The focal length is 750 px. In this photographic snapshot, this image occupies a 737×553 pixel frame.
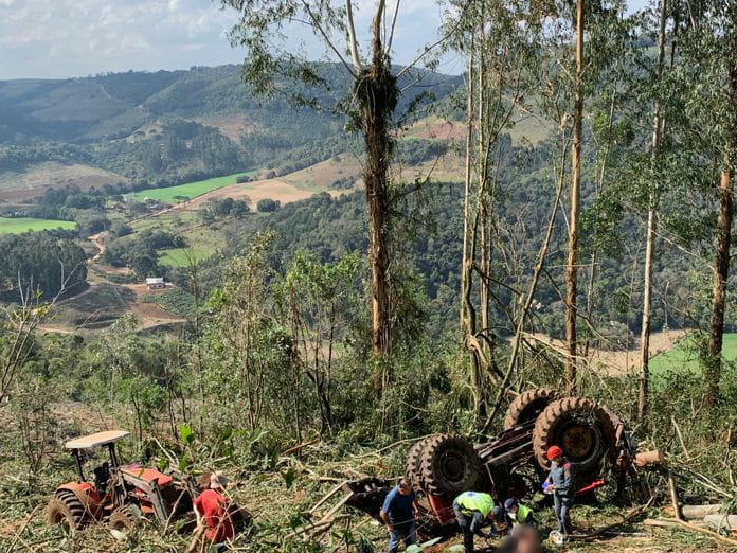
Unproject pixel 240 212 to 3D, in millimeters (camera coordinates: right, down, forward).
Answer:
(-13429, -6739, 79124)

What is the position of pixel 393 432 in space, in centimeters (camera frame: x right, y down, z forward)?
(49, 306, 1454)

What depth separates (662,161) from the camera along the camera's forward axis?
15.4 meters

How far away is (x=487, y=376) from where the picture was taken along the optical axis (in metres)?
14.4

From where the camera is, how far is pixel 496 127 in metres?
16.4

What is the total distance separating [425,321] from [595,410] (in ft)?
30.7

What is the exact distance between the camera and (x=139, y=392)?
1601cm

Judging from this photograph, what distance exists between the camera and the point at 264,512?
378 inches

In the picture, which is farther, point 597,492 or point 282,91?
point 282,91

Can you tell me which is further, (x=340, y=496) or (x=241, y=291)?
(x=241, y=291)

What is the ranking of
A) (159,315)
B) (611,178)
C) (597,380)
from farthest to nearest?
(159,315) > (611,178) > (597,380)

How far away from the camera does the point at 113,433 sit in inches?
355

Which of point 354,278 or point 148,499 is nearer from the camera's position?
point 148,499

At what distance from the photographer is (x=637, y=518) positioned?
9321 millimetres

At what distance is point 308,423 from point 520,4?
10037mm

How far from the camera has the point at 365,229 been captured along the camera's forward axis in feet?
55.8

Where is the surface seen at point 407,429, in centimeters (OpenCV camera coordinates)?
(77, 305, 1479)

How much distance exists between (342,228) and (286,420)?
32102 millimetres

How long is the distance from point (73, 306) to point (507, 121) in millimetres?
48771

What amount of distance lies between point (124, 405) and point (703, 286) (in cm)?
1331

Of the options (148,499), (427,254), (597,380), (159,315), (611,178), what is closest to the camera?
(148,499)

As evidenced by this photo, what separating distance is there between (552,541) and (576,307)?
8025mm

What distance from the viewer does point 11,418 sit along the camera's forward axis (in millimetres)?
13898
